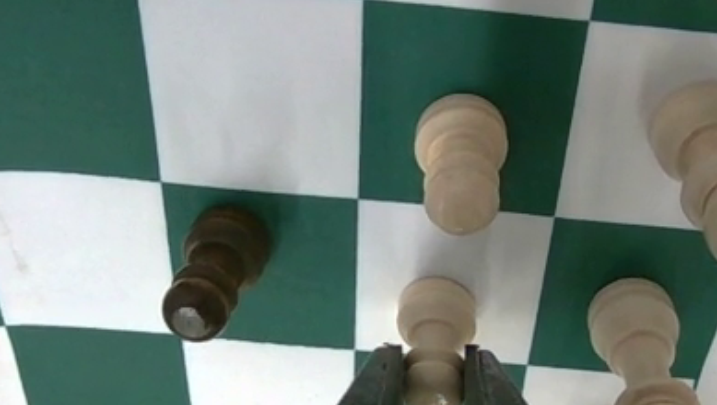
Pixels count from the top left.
Question: How far from the camera would you say the dark pawn at x=216, y=266 is?
Options: 0.067 m | 0.097 m | 0.140 m
Answer: 0.140 m

Question: Which is further off, the pale pawn at x=435, y=321 or the point at x=695, y=207?
Options: the point at x=695, y=207 | the pale pawn at x=435, y=321
Answer: the pale pawn at x=435, y=321

Question: i need the depth for the point at x=15, y=116
Options: 0.151 m | 0.278 m
Answer: 0.151 m

Question: Depth order question: does the point at x=469, y=24 come after the point at x=54, y=201 going away from the camera?
Options: Yes | No
Answer: No

Question: Is the point at x=489, y=85 at less than 0.06 m from the camera?
Options: No | Yes
Answer: No

Question: Camera distance of the point at x=517, y=138?
Options: 1.355 m | 0.637 m | 0.299 m | 0.141 m
Answer: 0.141 m

Question: distance from camera to the point at x=83, y=356?
Options: 0.334 m | 0.178 m
Answer: 0.178 m

